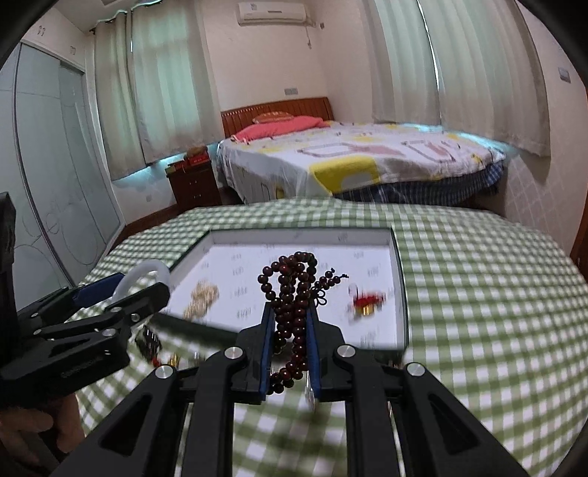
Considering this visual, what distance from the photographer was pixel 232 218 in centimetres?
52.9

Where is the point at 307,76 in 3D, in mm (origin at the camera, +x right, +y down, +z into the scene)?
(192, -2074, 2379)

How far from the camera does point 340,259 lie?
331 millimetres

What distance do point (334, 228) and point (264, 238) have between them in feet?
0.40

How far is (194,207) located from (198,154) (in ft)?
1.77

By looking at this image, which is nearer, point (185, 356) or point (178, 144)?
point (185, 356)

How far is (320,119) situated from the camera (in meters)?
2.16

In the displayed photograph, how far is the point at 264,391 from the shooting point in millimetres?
58

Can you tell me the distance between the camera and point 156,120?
5.983 ft

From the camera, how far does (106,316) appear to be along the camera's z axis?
0.09 metres

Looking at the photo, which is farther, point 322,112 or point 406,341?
point 322,112

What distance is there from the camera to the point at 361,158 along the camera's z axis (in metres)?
0.62

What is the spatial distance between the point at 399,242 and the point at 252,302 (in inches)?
9.77

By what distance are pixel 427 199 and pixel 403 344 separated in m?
0.78

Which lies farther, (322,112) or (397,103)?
(322,112)

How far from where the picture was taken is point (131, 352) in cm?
21.9

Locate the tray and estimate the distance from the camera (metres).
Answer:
(401, 295), 0.215 metres

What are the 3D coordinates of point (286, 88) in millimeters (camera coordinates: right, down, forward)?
(-80, -1841, 2360)
